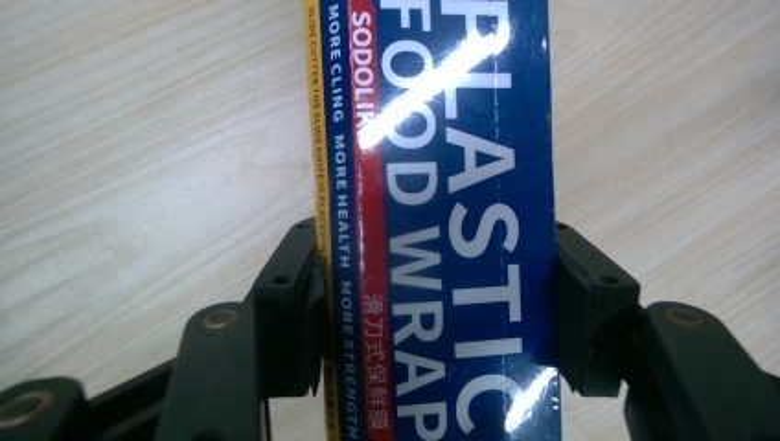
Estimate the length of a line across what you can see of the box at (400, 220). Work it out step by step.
Actual size ~ 4.7 cm
Endpoints: (318, 223), (552, 215)
Apparent size = sqrt((552 - 318)**2 + (223 - 215)**2) = 234 px
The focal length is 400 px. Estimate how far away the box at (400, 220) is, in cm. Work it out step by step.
Depth = focal length * actual size / apparent size = 400 * 4.7 / 234 = 8.0 cm
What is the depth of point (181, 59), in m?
0.17
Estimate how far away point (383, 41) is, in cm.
7.7
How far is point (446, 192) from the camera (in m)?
0.08
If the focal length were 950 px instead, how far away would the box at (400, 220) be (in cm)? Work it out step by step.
Depth = focal length * actual size / apparent size = 950 * 4.7 / 234 = 19.1 cm
